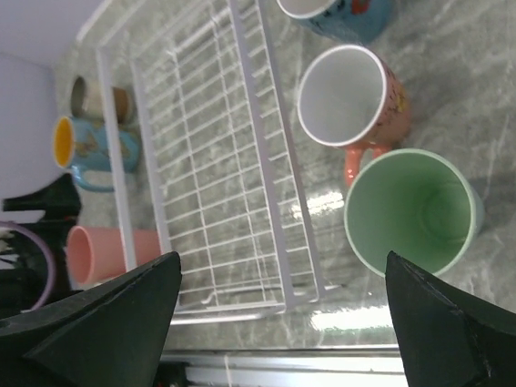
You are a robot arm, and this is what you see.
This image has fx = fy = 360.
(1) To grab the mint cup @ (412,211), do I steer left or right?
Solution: right
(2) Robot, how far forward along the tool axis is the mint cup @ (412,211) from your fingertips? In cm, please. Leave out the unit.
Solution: 13.7
